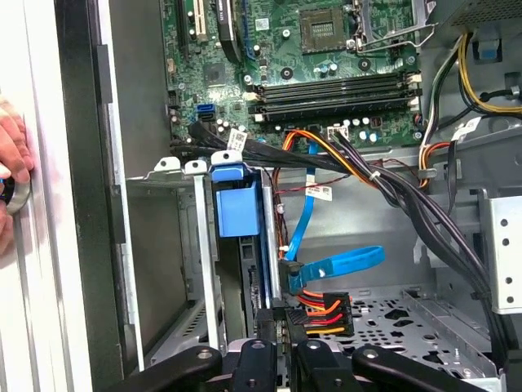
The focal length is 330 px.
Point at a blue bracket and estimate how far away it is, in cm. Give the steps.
Position in the image: (356, 260)
Edges: (288, 283), (383, 249)
Apparent size = √((383 - 288)² + (283 - 249)²) = 101 px
Physical size ≈ 6.0 cm
Depth = focal length · physical size / apparent size = 330 · 6.0 / 101 = 19.6 cm
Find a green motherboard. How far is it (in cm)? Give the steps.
Position in the image: (290, 73)
Edges: (166, 73), (414, 73)
Apparent size = 414 - 166 = 248 px
Physical size ≈ 23.9 cm
Depth = focal length · physical size / apparent size = 330 · 23.9 / 248 = 31.8 cm
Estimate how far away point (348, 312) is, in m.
0.184
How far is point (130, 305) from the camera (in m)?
0.176
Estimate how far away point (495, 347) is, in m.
0.188
